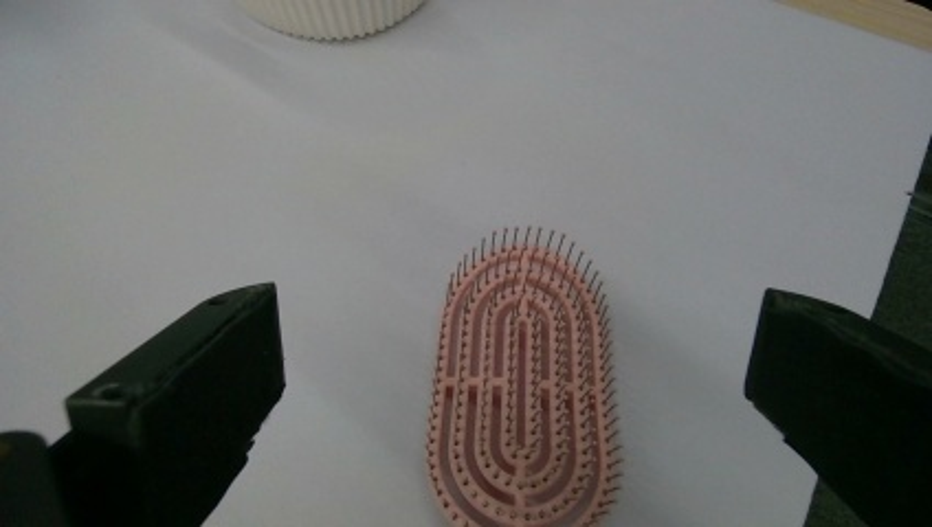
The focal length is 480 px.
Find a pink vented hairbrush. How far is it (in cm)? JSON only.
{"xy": [522, 433], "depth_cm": 18.2}
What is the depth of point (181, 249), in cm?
23.6
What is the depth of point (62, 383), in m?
0.203
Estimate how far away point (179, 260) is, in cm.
23.2
